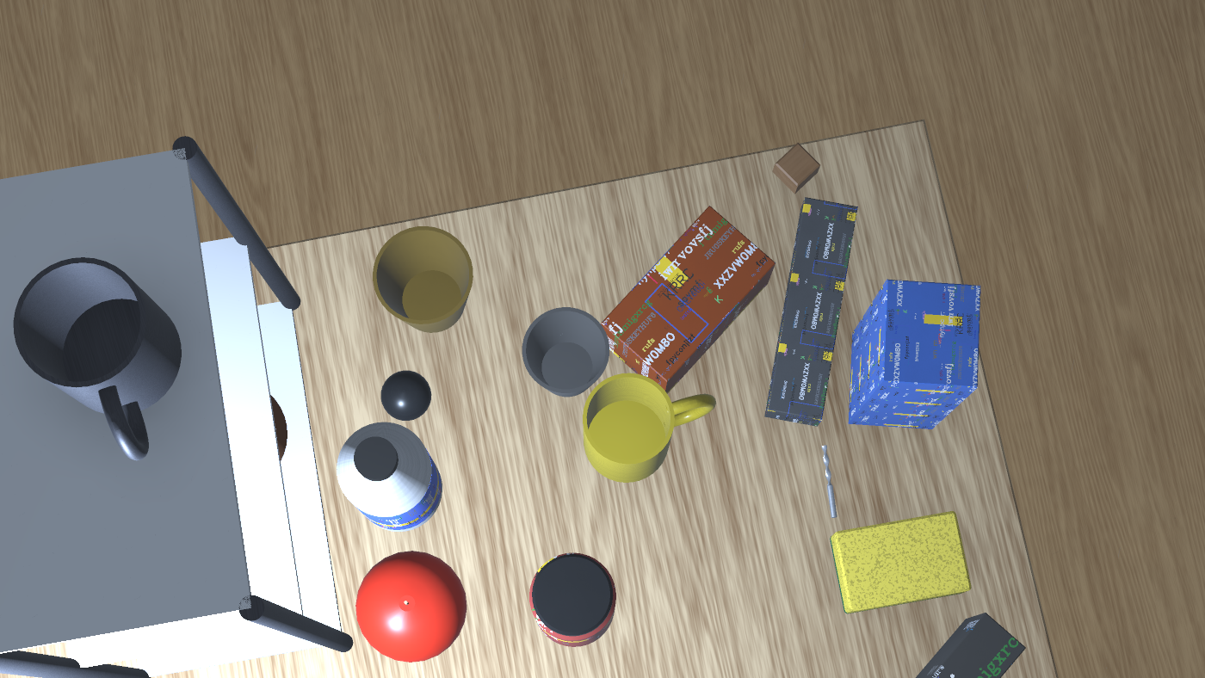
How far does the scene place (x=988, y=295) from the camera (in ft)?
7.908

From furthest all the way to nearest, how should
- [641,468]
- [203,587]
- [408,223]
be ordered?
[408,223] → [641,468] → [203,587]

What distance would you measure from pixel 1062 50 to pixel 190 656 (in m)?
1.347

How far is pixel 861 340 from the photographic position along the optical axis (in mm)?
1601

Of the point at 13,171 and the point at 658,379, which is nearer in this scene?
the point at 658,379

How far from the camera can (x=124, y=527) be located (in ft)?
3.911

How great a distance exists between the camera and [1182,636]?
7.671 feet

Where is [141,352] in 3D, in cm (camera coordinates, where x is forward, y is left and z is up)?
(112.0, 24.7, -0.7)

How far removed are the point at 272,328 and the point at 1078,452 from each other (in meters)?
1.086

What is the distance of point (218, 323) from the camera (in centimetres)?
143.6

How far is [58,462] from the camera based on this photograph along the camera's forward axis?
119.9cm

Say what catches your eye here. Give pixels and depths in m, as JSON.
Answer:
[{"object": "box", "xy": [687, 299], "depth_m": 1.592}, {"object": "jar", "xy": [572, 599], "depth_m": 1.488}]

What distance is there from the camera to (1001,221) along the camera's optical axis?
2.427 m

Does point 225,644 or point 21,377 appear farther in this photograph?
point 225,644

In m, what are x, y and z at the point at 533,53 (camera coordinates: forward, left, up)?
(2.463, 0.082, 0.336)

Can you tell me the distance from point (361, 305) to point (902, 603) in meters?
0.486

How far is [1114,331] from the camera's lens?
2.403 metres

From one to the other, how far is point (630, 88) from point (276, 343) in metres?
0.902
